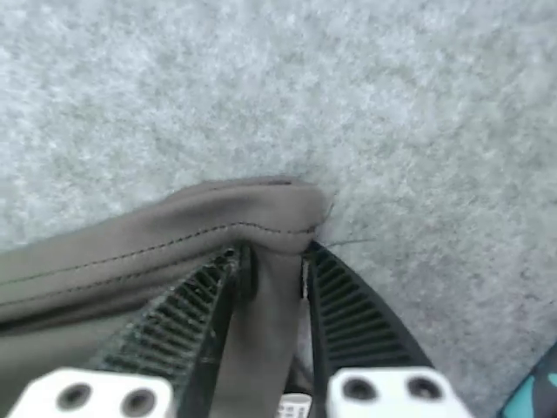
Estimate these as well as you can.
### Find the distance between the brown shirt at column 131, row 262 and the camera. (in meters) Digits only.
0.119

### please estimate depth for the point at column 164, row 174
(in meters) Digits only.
0.115

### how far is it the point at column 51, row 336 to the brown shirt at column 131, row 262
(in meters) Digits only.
0.038

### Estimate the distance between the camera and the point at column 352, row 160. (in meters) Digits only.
0.114

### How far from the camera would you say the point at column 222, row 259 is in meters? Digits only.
0.119

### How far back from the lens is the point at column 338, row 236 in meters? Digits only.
0.121

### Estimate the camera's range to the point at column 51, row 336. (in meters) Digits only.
0.126

